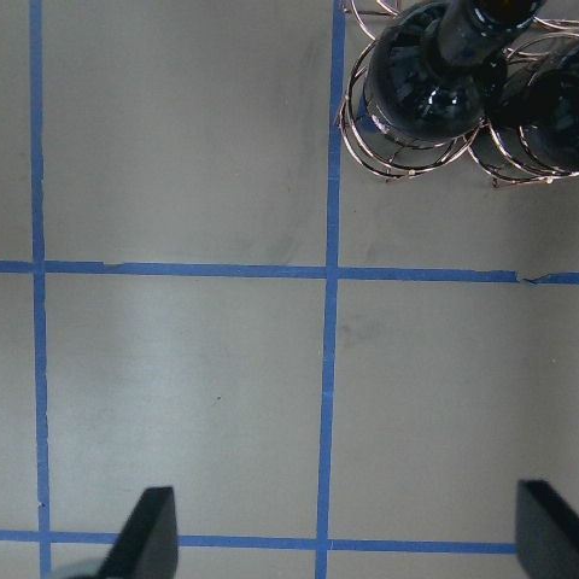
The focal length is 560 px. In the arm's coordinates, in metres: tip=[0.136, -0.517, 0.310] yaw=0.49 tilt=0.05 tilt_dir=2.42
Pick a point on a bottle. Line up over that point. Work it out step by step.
Bottle: pixel (436, 69)
Spot straight below the gripper: (322, 340)
Offset right in the picture ≈ 0.055 m
Offset up in the picture ≈ 0.160 m
Picture right, in the arm's axes = (cos(yaw), sin(yaw)) = (cos(0.49), sin(0.49)) = (0.882, 0.471)
Picture up, in the arm's axes = (-sin(yaw), cos(yaw)) = (-0.471, 0.882)
Move = offset right · picture right + offset up · picture up = 0.055 · (0.882, 0.471) + 0.160 · (-0.471, 0.882) = (-0.027, 0.167) m
Target = tip + move = (0.136, -0.517) + (-0.027, 0.167) = (0.109, -0.350) m
Distance to move = √((-0.027)² + 0.167²) = 0.169 m
Already lined up (within 0.02 m)? 0.169 ≥ 0.02, so no
